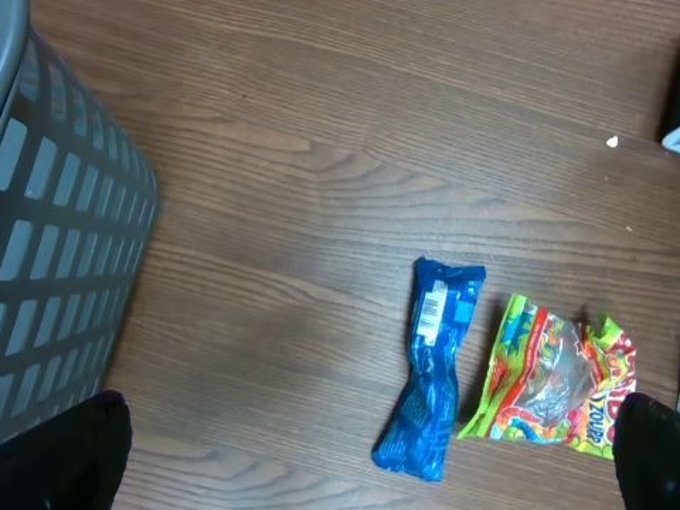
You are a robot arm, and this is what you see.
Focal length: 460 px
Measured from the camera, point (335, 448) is 16.0 in away.
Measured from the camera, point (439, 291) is 15.2 in away.
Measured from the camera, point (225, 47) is 16.6 in away.
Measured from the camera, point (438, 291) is 15.2 in away.
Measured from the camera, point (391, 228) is 16.4 in away.
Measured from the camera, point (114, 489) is 3.6 in away.
